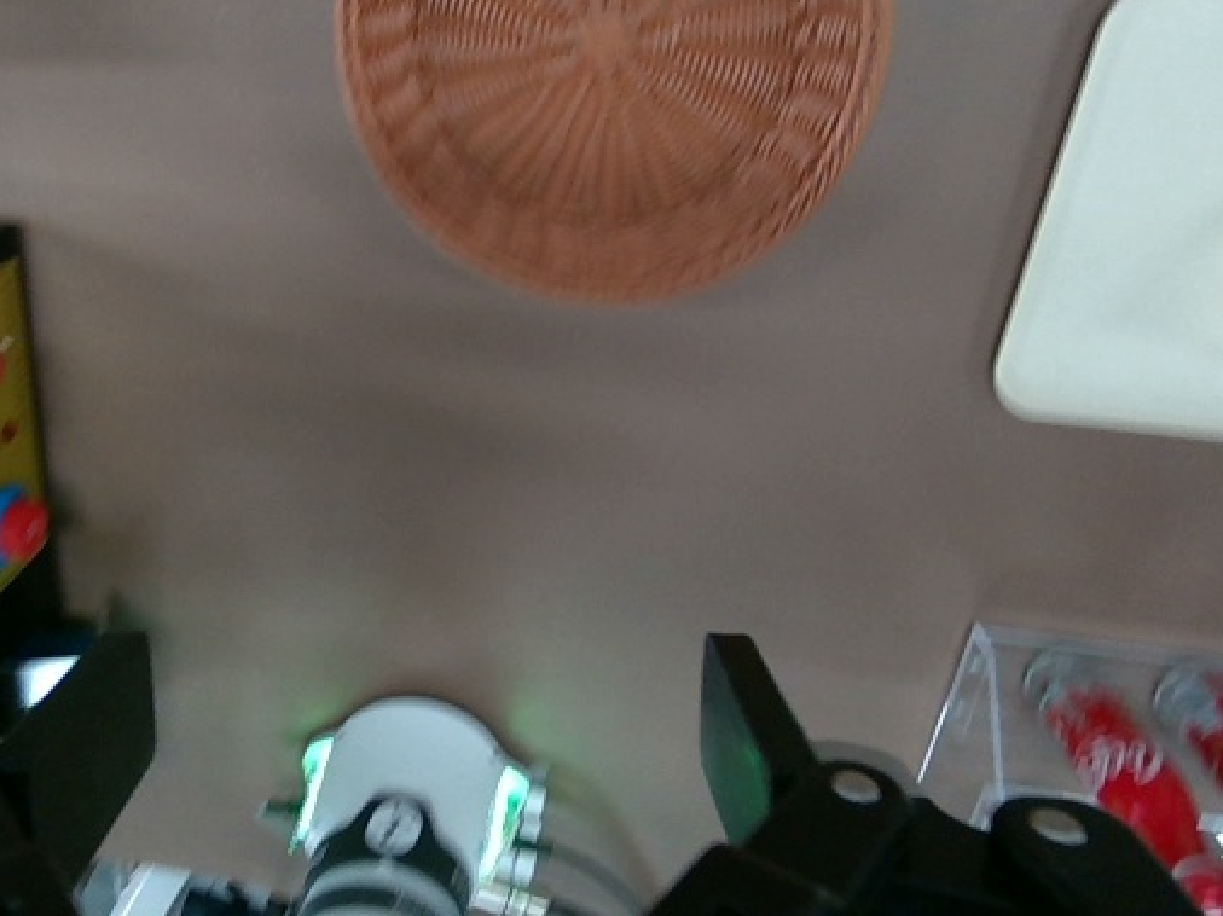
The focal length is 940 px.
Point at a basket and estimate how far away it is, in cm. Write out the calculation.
Location: (617, 20)
Edges: (337, 29), (890, 29)
Size in pixels = 890 - 337 = 553 px
Physical size ≈ 29.1 cm
Depth = focal length × physical size / size in pixels = 940 × 29.1 / 553 = 49.5 cm
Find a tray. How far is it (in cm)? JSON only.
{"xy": [1151, 240], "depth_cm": 55.8}
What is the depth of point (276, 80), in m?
0.580
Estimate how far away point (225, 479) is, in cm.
69.7
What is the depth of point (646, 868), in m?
0.806
